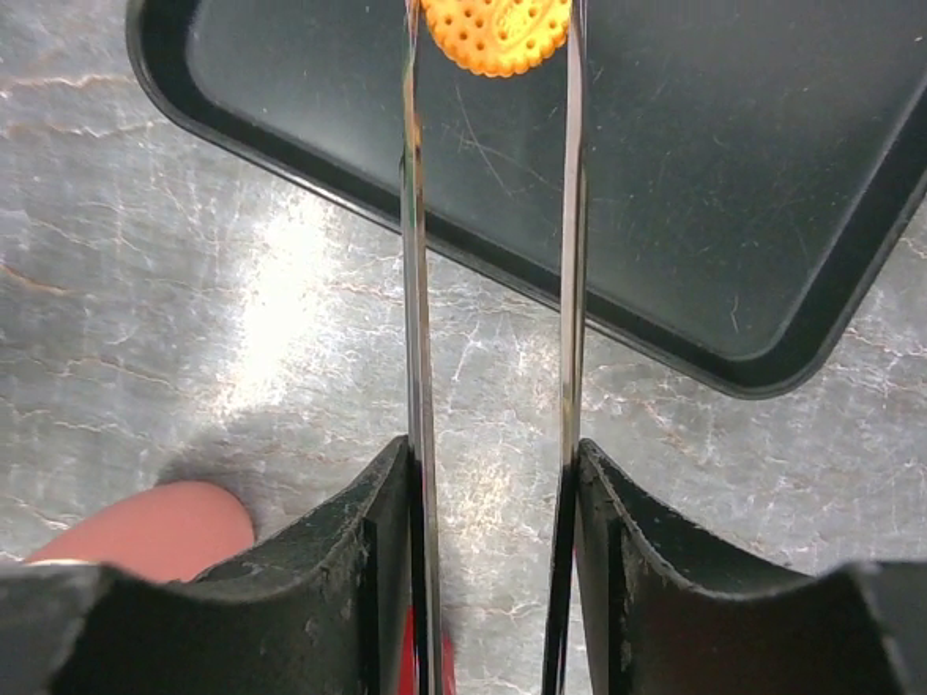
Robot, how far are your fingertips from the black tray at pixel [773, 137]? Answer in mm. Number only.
236
